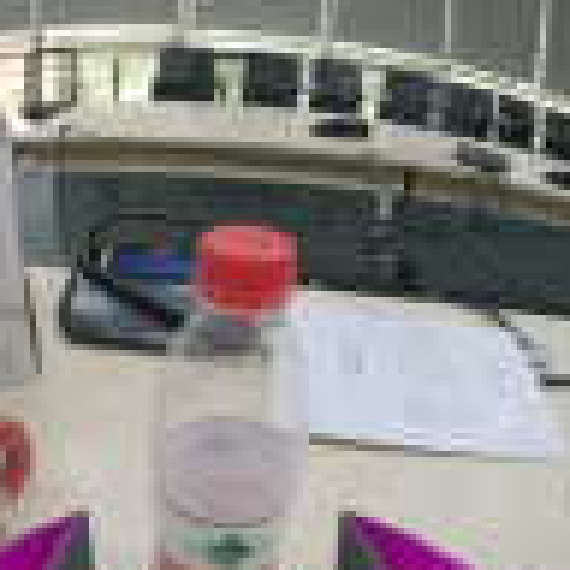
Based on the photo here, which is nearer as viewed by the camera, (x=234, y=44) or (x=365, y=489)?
(x=365, y=489)

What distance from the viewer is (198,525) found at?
0.605ft

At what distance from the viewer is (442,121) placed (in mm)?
4829

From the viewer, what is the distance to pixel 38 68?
3895 millimetres

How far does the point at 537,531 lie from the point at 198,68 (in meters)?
4.25

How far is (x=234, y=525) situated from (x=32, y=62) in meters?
4.71

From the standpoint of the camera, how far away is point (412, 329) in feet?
1.90

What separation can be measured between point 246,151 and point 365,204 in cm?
56.1

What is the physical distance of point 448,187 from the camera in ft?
5.32

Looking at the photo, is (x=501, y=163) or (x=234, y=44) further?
(x=234, y=44)

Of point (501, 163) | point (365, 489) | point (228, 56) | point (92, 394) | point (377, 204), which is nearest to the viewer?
point (365, 489)

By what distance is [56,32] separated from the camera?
4041 mm

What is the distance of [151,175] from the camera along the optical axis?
1.70 metres

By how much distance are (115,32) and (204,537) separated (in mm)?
4921

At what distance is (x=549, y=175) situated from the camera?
1769mm

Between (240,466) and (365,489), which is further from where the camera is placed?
(365,489)

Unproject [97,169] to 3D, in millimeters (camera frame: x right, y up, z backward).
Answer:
(-604, 391, -1603)

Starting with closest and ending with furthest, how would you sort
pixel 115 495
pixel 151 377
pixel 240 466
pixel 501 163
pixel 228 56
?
pixel 240 466
pixel 115 495
pixel 151 377
pixel 501 163
pixel 228 56

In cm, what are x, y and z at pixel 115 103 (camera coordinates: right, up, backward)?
(-75.2, 84.8, -219.9)

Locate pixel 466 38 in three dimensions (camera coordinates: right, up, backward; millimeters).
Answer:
(2026, 2669, -4914)

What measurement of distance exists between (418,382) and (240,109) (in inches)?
77.50

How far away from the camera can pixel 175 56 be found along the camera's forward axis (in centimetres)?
409.1

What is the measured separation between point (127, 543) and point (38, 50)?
4728 mm
